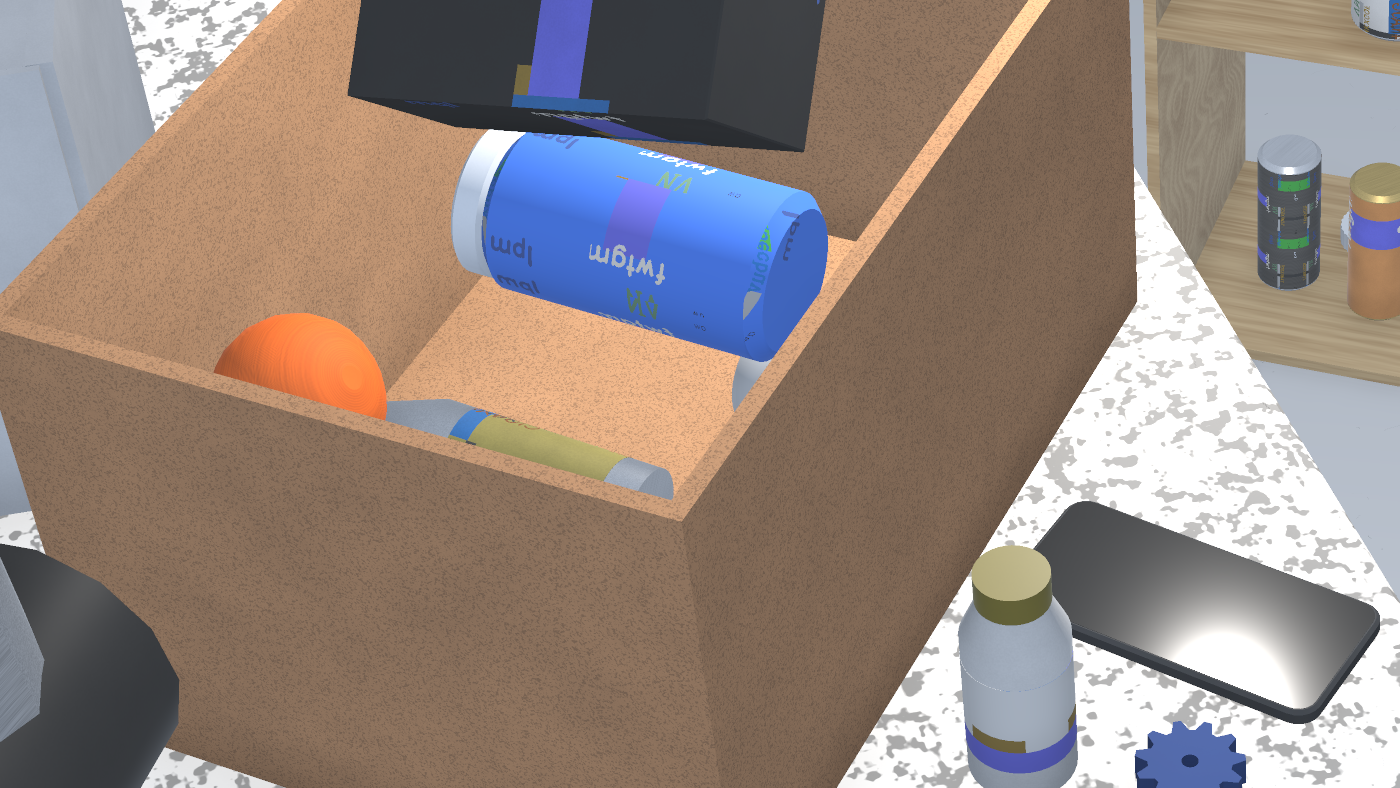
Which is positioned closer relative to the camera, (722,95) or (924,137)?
(722,95)

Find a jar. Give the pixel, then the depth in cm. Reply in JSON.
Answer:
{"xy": [641, 238], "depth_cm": 144.7}

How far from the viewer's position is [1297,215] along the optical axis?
2.960 metres

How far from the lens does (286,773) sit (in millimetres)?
1418

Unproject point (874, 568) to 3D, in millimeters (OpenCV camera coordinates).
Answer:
(68, 68, 1374)

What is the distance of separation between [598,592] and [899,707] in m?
0.221

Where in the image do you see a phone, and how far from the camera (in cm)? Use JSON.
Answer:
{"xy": [1204, 612], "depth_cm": 143.4}

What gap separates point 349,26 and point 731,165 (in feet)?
0.760

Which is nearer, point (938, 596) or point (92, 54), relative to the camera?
point (938, 596)

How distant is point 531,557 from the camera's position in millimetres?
1249

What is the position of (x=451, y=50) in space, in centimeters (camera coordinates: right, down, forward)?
(-10.0, -13.8, 141.8)

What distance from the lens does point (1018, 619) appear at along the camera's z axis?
4.343ft

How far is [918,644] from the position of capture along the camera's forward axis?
56.72 inches

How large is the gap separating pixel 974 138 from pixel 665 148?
327mm

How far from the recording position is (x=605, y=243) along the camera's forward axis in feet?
4.770

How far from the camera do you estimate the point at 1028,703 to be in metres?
1.344

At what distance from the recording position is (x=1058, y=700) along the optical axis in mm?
1351

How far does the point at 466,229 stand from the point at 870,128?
0.212 m

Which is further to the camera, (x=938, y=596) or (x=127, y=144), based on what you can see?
(x=127, y=144)
